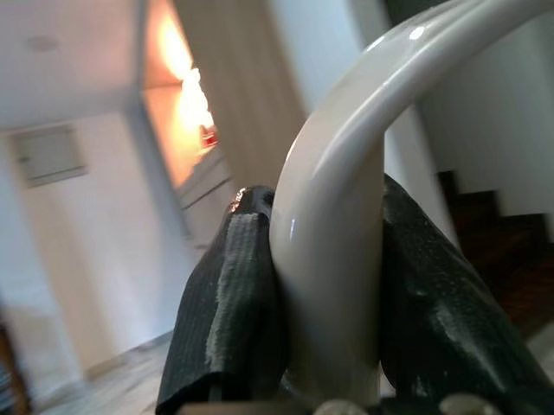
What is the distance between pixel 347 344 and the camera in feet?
0.213

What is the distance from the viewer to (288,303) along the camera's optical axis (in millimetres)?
64

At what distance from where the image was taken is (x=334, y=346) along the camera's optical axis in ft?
0.213

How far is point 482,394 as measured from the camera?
81 mm

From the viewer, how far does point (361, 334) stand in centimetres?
6.5

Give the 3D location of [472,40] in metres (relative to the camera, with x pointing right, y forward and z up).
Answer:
(0.049, 0.088, 0.041)

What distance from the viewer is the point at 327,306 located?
0.063m

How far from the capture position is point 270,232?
6.6 cm

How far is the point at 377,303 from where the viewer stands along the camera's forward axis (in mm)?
64

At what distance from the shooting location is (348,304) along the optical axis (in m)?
0.063

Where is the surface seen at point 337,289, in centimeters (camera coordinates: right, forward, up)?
(1.0, 6.2, -1.5)
